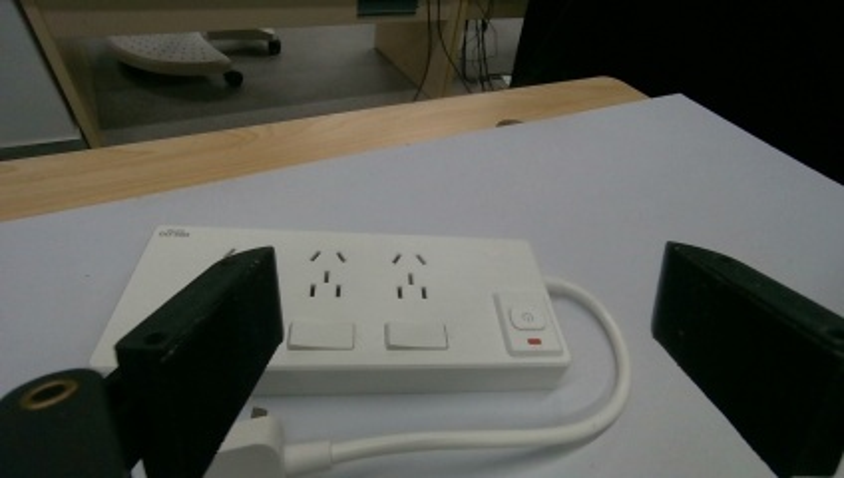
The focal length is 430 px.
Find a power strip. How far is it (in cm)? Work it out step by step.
Location: (417, 313)
Edge pixels: (329, 394), (335, 234)
Apparent size = sqrt((335 - 329)**2 + (394 - 234)**2) = 160 px
Physical size ~ 8.6 cm
Distance = focal length * physical size / apparent size = 430 * 8.6 / 160 = 23.1 cm
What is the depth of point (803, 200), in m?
0.401
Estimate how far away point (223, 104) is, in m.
1.519
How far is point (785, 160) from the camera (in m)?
0.452
